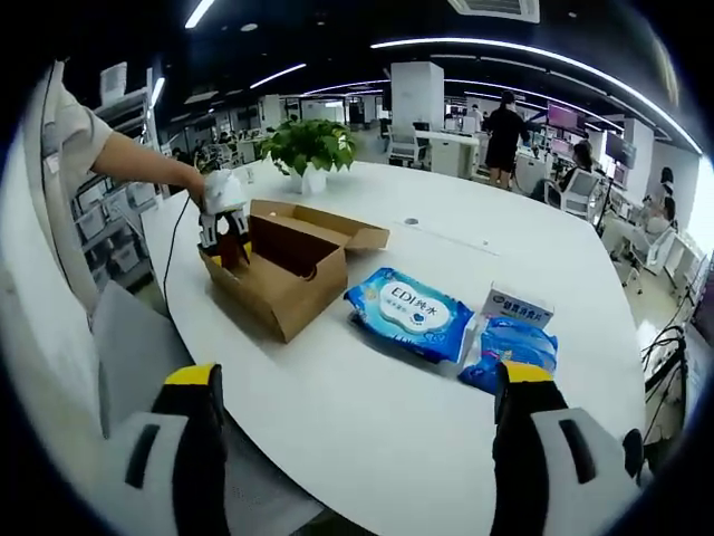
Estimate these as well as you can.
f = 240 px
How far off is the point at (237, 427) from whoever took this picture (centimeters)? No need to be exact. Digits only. 22
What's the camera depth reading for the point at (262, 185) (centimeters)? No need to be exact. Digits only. 105
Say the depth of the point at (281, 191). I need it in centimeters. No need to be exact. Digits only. 93
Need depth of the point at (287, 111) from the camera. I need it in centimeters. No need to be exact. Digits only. 519
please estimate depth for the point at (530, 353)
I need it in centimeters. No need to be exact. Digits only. 22
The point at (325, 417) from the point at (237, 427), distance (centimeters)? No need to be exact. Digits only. 12
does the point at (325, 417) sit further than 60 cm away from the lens No
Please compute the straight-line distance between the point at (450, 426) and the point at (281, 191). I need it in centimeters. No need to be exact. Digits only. 98
